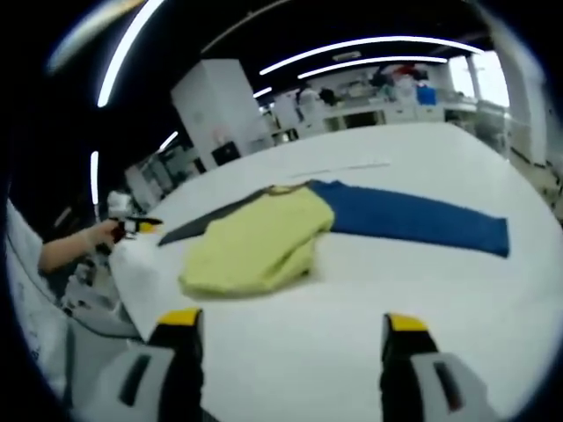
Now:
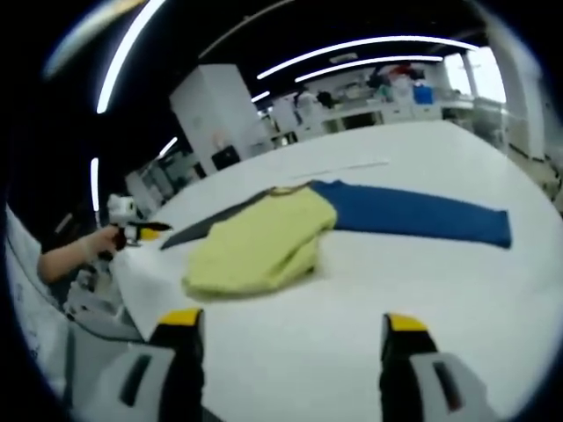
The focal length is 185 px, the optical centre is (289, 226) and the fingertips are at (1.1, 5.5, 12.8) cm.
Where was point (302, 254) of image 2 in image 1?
[298, 256]
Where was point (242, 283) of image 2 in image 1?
[238, 284]
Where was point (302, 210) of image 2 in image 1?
[299, 210]
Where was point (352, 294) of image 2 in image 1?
[347, 298]
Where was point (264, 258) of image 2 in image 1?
[260, 258]
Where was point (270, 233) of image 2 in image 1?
[267, 233]
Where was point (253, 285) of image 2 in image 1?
[249, 286]
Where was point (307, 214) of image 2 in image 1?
[304, 215]
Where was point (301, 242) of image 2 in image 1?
[297, 243]
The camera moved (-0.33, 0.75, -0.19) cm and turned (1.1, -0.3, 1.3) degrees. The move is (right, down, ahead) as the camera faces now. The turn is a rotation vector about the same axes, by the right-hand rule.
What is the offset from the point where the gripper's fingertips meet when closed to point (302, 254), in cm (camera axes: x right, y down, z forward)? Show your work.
In image 1: (298, 256)
Lens distortion: small
Without the rotation = (298, 256) rotated by (-1.1, 0.3, -1.3) degrees = (300, 259)
Parallax in y = 259 - 254 = 5 px, too small to triangulate
Estimated depth ≈ 26.1 cm
Right of the camera ≈ 1.9 cm
Down from the camera ≈ 4.1 cm
Offset = (right, down, depth) - fingertips = (1.9, 4.1, 26.1) - (1.1, 5.5, 12.8) = (0.8, -1.4, 13.3) cm
Between the fingers? no
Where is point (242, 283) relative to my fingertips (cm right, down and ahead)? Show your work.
In image 1: (238, 284)
Lens distortion: small
Without the rotation = (238, 284) rotated by (-1.1, 0.3, -1.3) degrees = (240, 289)
Parallax in y = 289 - 283 = 6 px, too small to triangulate
Estimated depth ≈ 25.4 cm
Right of the camera ≈ -6.8 cm
Down from the camera ≈ 8.3 cm
Offset = (right, down, depth) - fingertips = (-6.8, 8.3, 25.4) - (1.1, 5.5, 12.8) = (-7.9, 2.8, 12.6) cm
Between the fingers? no
